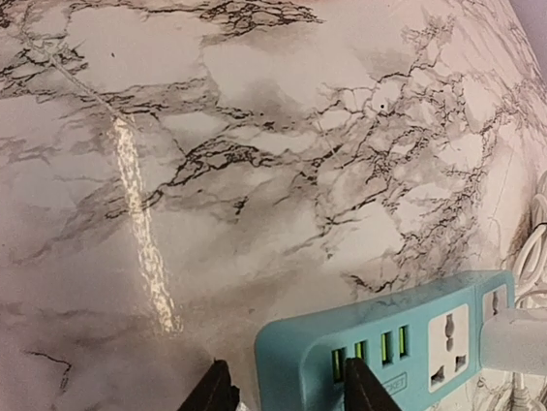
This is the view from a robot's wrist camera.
Input: From where this photo was taken, how far away is point (203, 19)? Give it in mm. Roughly is fine. Leave out the unit.
Output: 125
Input: Depth to point (481, 349), please. Give it in mm. Roughly is fine. Leave out the unit.
Output: 131
Input: How far does point (15, 84) lie from the point of view of this shot? Give it in mm. Roughly is fine. Leave out the unit.
Output: 87
Input: Camera distance of point (305, 174)? Give it in mm. Roughly is fine. Leave out the unit.
Output: 136
Input: Work out which of point (304, 320) and point (493, 155) is closer to the camera.
Output: point (304, 320)
Input: What is the distance between the camera and point (386, 261)? Give it in mm. Roughly is fine. Leave out the unit.
Output: 150
